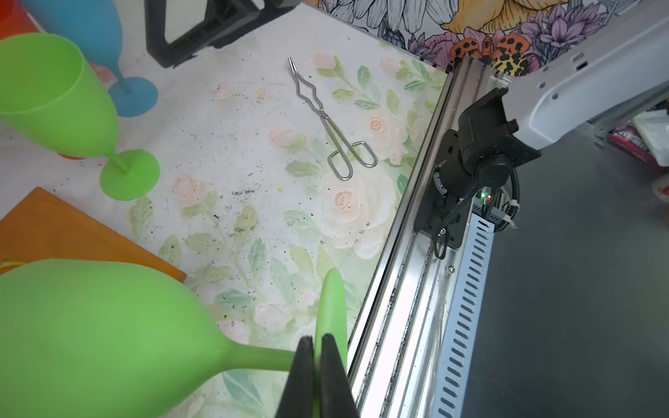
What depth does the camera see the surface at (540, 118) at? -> I'd say 0.268 m.
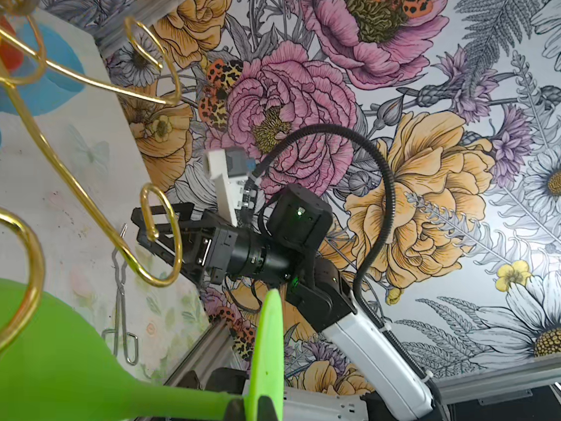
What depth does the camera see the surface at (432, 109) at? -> I'd say 0.730 m.
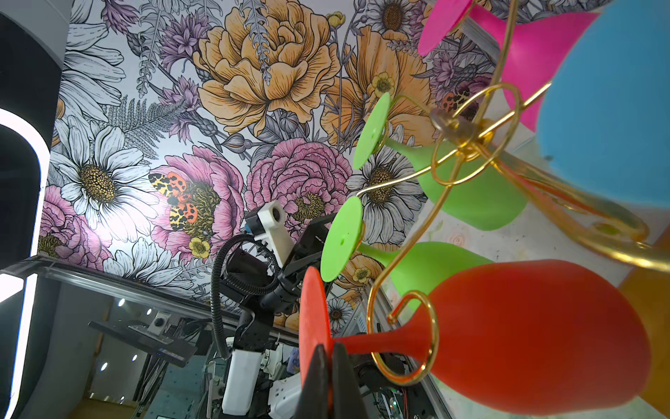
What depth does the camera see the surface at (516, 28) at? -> I'd say 0.191 m.
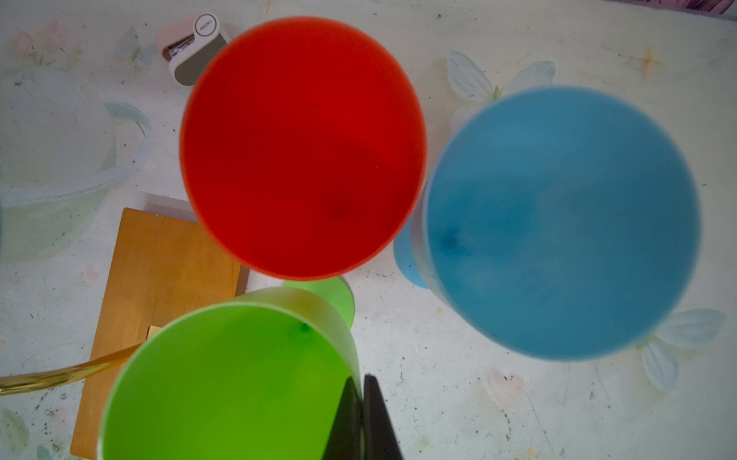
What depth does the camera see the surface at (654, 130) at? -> I'd say 0.082 m.
